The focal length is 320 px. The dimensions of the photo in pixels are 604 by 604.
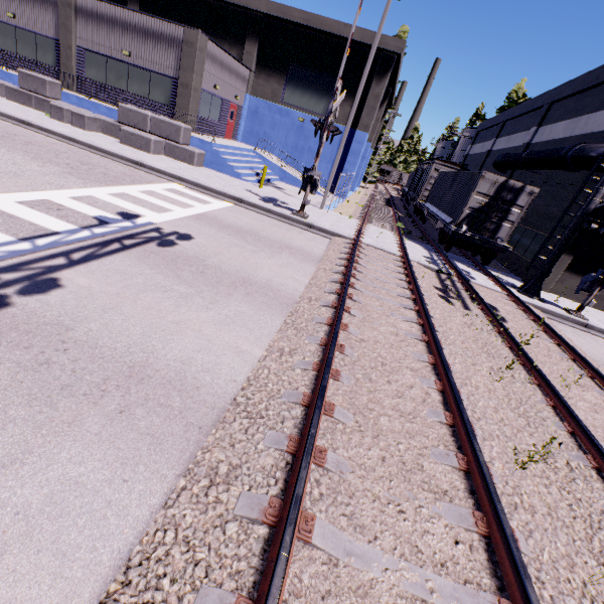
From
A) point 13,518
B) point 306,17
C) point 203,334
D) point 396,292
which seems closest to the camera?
point 13,518

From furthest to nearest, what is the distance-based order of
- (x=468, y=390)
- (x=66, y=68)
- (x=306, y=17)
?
(x=306, y=17), (x=66, y=68), (x=468, y=390)

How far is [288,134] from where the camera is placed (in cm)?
2648

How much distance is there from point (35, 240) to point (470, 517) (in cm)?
820

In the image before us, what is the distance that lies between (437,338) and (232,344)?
430cm

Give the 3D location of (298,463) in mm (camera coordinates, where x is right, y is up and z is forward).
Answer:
(-39, -1643, 3240)

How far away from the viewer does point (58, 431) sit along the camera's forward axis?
3054 millimetres

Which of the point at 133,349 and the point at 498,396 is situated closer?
the point at 133,349

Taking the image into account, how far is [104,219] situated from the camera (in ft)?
26.3

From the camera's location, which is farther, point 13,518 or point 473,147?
point 473,147

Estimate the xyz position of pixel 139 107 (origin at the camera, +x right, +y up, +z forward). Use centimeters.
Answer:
(-938, 1120, 1856)

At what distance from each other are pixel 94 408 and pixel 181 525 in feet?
5.38

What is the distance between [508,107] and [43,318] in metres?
50.8

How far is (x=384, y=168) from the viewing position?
248 ft

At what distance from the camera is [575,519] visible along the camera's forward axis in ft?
13.2

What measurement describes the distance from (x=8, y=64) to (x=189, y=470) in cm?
2819

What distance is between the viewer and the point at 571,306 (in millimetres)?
15057

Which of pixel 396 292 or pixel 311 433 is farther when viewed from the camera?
pixel 396 292

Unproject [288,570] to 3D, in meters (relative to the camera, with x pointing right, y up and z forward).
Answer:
(-0.11, -2.04, 2.41)

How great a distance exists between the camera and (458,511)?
3414mm

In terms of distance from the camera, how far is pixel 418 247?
1676 cm

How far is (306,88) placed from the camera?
990 inches

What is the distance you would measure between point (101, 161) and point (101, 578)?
607 inches
